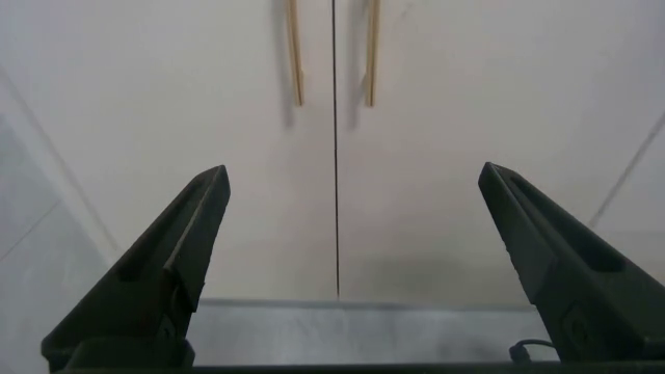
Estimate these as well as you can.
Prompt: What's the camera depth reading for the double cabinet doors at column 335, row 125 (mm)? No need to be exact.
Response: 432

Prompt: What's the distance from my viewpoint to pixel column 544, row 38 (mm)? No need to be exact.
Response: 361

Prompt: In this image, which is closer: pixel column 506, row 33 or pixel column 357, row 199?
Response: pixel column 506, row 33

Prompt: What's nearer the camera in this picture, pixel column 333, row 134 or pixel column 51, row 242?
Response: pixel column 333, row 134

Prompt: how far is it pixel column 544, row 38 to the double cabinet doors at column 335, row 125
Report lengths in mm. No need to be exact.
Response: 253

Prompt: I'm wondering how far pixel column 51, row 242 is from pixel column 357, row 199. Report lengths in mm. No need to be exact.
Response: 495

Prompt: Pixel column 286, row 320 nearer to the lens than pixel column 500, row 88?
Response: nope

